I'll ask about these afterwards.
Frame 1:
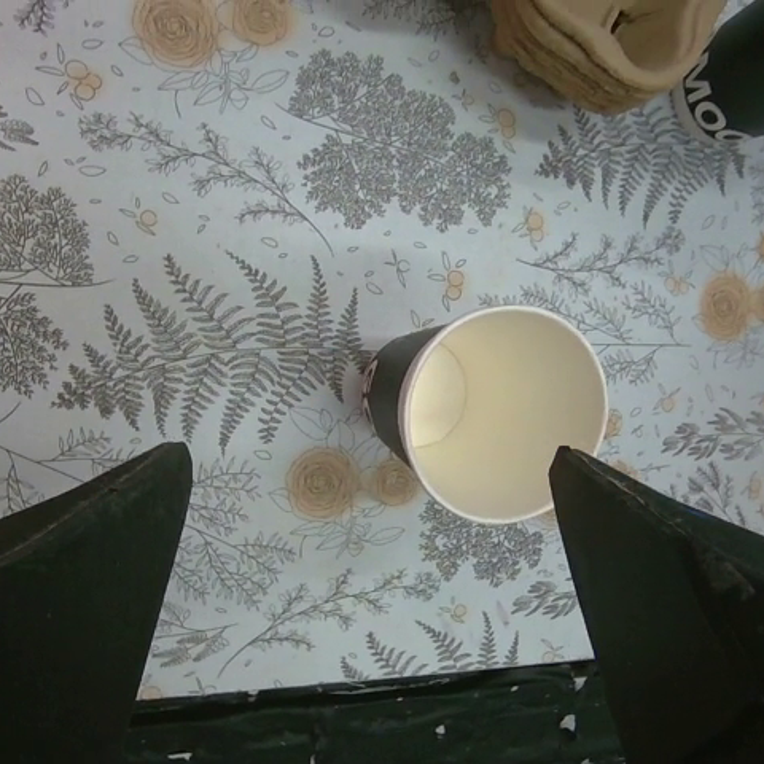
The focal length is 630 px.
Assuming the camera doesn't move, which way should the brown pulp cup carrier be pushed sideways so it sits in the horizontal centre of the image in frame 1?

left

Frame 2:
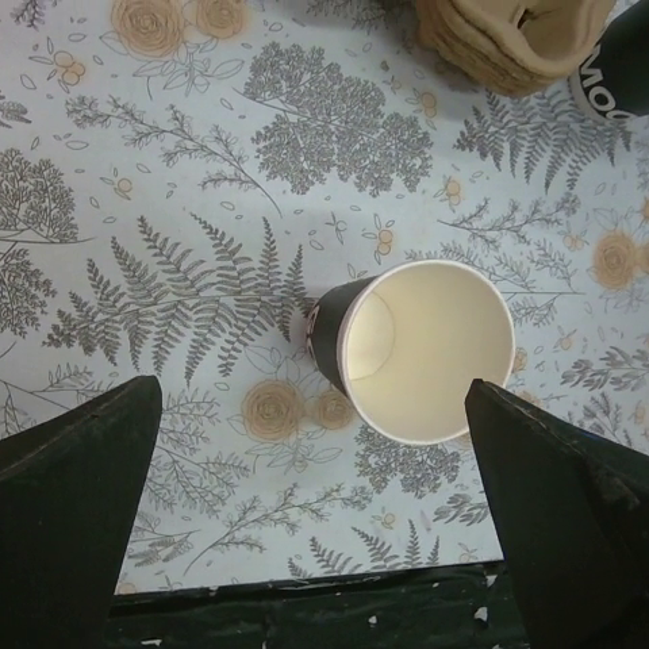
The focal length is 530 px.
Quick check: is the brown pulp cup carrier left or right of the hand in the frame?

right

